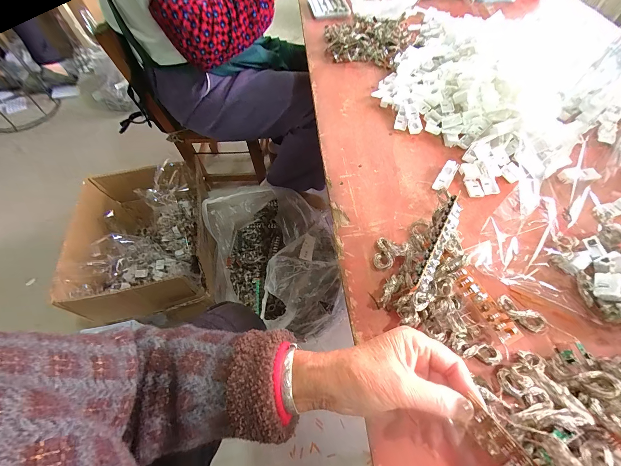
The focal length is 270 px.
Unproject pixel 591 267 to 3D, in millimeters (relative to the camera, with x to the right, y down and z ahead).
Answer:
(312, 38, 305)

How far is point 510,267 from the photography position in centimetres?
32.1

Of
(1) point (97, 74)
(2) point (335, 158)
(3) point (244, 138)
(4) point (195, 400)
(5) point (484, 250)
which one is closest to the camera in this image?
(4) point (195, 400)

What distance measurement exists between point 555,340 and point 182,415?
1.212 ft

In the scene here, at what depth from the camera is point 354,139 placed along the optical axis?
0.469 metres

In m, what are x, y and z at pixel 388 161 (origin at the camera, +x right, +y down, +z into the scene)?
(0.123, -0.113, 0.432)

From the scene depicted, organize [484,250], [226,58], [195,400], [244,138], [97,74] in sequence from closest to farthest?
1. [195,400]
2. [484,250]
3. [226,58]
4. [244,138]
5. [97,74]

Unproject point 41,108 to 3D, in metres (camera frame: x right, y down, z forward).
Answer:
(-1.430, -0.659, 1.456)

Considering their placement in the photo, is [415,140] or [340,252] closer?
[340,252]

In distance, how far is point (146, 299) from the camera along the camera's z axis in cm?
61.2

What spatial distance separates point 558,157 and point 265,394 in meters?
0.512

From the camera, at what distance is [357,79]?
22.67 inches

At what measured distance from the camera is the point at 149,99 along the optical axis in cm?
74.7

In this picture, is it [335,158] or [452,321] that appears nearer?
[452,321]

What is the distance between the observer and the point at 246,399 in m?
0.229

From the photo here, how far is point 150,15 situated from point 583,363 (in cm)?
76.0

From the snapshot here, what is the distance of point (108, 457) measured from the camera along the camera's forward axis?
0.177 m

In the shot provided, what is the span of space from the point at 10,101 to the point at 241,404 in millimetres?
2125

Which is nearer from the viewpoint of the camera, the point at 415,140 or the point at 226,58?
the point at 415,140

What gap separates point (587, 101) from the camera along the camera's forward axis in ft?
1.565

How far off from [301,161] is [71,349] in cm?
75.3

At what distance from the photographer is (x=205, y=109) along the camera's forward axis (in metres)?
0.785

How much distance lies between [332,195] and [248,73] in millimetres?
554
